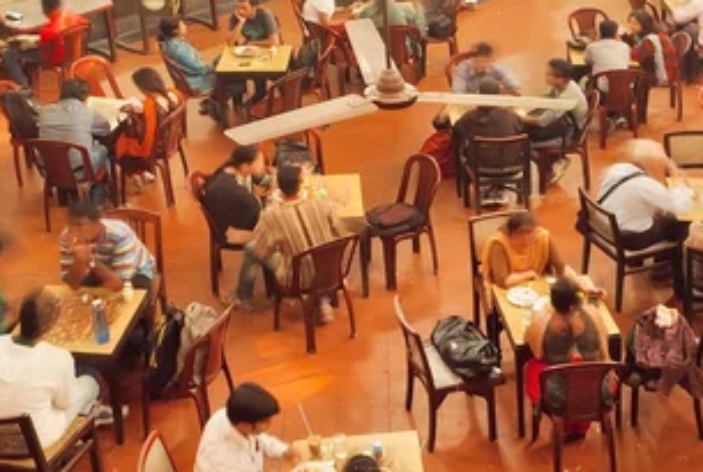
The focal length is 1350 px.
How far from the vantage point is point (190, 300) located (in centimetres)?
910

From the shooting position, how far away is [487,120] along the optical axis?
9.57 m

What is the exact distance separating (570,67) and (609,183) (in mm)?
1488

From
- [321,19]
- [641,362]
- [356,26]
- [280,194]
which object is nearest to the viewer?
[356,26]

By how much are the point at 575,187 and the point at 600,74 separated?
3.21 ft

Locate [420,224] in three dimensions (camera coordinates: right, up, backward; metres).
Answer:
(0.46, 0.08, -9.04)

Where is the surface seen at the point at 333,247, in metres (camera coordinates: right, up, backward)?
(-0.11, -0.07, -8.12)

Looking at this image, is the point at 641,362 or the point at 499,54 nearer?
the point at 641,362

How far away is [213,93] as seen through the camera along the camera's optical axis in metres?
11.6

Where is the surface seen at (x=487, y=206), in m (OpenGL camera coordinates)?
(0.99, 0.22, -9.85)

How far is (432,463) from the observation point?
23.8 feet

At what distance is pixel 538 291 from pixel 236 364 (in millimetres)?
1984

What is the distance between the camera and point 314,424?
7.72m

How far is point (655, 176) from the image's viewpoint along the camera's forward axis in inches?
384

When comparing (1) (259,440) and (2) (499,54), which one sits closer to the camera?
(1) (259,440)

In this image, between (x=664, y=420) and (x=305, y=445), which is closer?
(x=305, y=445)

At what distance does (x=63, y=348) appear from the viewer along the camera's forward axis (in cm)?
717

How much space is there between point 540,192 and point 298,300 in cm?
228

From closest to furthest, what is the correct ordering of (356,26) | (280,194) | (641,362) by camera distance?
(356,26) → (641,362) → (280,194)

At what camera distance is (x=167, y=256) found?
9.70m

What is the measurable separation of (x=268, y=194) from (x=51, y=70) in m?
5.01

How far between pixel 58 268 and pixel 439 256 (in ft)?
8.80

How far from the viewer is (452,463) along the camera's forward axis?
23.8 ft
